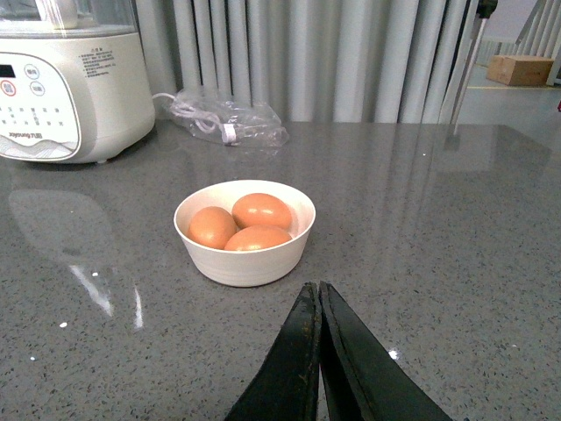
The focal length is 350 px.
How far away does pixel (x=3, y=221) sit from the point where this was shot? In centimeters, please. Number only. 37.0
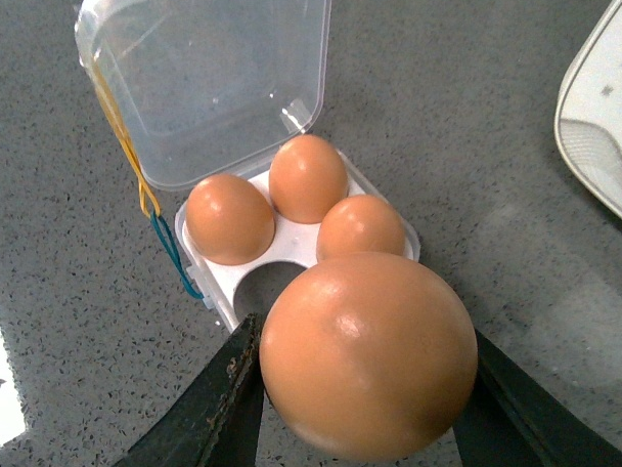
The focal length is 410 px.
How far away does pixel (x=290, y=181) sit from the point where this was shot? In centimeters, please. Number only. 20.1
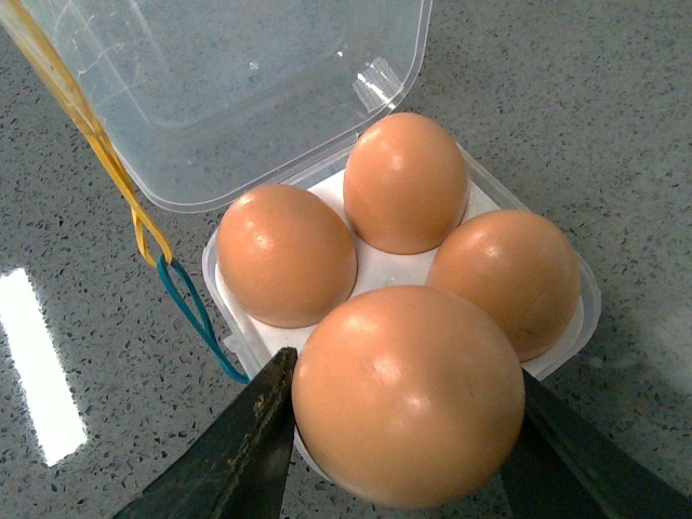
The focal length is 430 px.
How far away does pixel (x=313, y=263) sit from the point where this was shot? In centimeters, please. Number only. 12.0
